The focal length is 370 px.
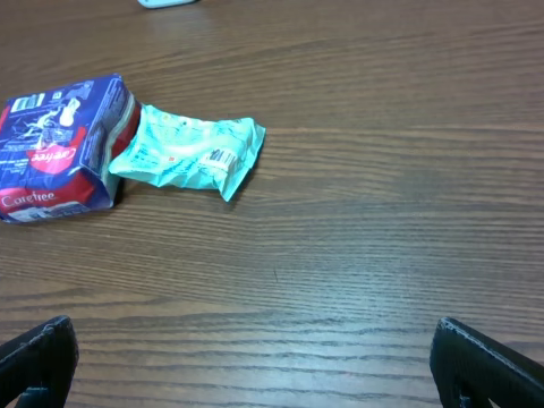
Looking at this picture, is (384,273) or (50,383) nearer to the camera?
(50,383)

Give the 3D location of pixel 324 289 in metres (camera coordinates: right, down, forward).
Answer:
(0.036, 0.059, 0.257)

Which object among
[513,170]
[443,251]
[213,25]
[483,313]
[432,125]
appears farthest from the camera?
[213,25]

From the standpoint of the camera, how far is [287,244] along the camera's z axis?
0.915 ft

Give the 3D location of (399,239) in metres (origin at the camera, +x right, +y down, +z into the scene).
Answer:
(0.090, 0.025, 0.266)

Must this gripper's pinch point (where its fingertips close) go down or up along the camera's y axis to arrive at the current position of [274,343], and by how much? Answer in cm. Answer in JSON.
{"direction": "down", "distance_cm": 5.9}

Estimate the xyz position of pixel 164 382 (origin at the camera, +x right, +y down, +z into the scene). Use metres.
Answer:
(-0.072, 0.121, 0.244)

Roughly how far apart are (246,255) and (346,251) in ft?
0.242

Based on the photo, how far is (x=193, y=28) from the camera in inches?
17.44

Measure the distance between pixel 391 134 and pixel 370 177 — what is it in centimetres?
4.7

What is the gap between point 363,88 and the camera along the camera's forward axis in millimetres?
343

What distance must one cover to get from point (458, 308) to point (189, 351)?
0.584 ft

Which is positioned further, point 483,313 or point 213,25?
point 213,25

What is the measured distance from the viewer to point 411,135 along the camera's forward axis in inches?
12.13

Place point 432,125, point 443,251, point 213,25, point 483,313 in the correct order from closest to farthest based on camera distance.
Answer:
point 483,313 → point 443,251 → point 432,125 → point 213,25

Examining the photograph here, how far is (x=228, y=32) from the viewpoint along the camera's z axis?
0.426 m

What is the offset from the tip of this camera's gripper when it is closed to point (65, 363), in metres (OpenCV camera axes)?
(-0.046, 0.005, -0.007)

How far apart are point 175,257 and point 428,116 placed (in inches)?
9.45

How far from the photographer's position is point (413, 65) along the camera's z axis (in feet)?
1.137

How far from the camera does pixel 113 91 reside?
0.314 meters

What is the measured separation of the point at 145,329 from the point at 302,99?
24.2 cm

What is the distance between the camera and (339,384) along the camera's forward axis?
0.227 metres

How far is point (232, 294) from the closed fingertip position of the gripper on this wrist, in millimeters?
176

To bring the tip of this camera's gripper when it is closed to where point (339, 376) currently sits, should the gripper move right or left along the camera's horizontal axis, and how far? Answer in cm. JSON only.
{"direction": "right", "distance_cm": 4.7}

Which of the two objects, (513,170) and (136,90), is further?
(136,90)

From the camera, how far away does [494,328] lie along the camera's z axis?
0.749ft

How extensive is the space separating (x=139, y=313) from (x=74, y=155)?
5.30 inches
